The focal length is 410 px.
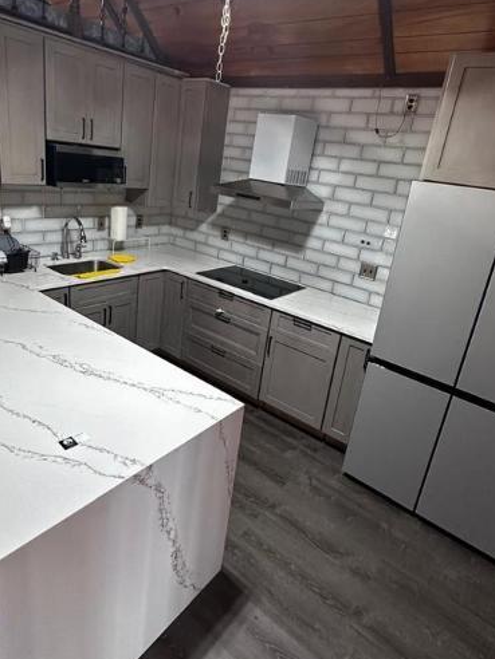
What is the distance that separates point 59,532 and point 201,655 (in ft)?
3.34

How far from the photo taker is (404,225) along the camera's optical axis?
2.08 meters

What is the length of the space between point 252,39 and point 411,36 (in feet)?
3.63

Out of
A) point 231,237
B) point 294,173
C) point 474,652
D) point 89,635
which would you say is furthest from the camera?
point 231,237

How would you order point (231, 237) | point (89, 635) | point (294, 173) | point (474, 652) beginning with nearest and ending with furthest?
point (89, 635)
point (474, 652)
point (294, 173)
point (231, 237)

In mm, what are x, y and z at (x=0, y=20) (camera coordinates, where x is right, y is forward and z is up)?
(-1419, 2147, 1783)

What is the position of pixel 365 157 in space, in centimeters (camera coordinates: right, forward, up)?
(83, 282, 124)

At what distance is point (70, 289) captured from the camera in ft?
8.88

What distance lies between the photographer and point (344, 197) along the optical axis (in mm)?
2981

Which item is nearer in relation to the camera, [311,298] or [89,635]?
[89,635]

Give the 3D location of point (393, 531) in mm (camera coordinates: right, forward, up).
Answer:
(788, 2363, -1075)

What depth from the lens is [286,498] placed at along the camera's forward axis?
246cm

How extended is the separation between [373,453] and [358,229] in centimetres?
153

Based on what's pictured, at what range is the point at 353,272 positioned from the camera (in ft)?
10.1

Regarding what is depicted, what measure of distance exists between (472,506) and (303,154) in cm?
244

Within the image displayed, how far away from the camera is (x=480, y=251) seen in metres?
1.94

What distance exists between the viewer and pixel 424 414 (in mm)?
2288

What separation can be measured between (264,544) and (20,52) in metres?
3.10

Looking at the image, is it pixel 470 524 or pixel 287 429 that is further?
pixel 287 429

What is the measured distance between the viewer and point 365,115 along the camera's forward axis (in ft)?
9.04

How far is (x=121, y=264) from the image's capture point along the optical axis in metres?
3.30

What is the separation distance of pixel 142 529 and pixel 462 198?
6.33ft

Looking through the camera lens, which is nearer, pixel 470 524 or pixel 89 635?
pixel 89 635
